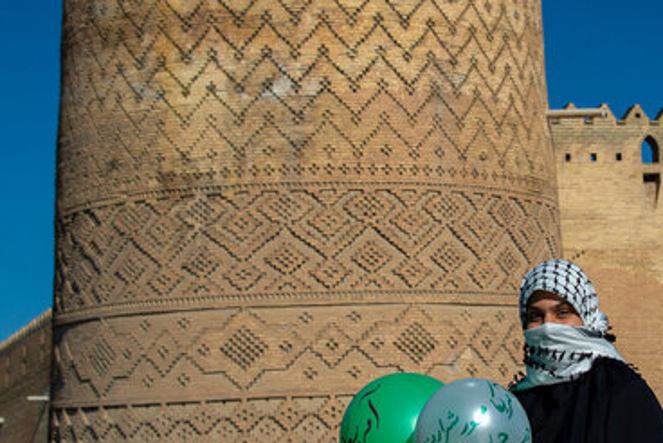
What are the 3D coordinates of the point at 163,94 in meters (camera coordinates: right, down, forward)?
(-1.37, -1.04, 11.84)

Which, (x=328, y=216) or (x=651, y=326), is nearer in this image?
(x=328, y=216)

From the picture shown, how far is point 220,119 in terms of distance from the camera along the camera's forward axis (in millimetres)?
11620

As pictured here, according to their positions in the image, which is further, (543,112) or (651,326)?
(651,326)

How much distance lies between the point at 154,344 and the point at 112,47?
2599mm

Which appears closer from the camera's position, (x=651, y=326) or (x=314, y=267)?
(x=314, y=267)

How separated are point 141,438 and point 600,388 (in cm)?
879

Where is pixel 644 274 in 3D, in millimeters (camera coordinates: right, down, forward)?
(3366, 569, 15073)

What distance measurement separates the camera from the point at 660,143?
607 inches

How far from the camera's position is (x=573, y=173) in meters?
15.2

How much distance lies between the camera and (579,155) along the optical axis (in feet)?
49.9

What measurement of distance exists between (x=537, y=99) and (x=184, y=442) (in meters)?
4.33

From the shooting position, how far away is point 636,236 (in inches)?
596

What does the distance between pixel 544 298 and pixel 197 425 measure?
838 cm

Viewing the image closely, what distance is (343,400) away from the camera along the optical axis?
1102 centimetres

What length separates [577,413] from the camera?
2.97 meters

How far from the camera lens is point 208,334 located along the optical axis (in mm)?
11259

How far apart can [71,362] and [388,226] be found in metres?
2.98

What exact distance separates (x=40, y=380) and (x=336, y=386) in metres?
7.99

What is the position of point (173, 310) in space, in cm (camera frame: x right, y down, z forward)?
(-125, 71, 1142)

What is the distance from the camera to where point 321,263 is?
441 inches
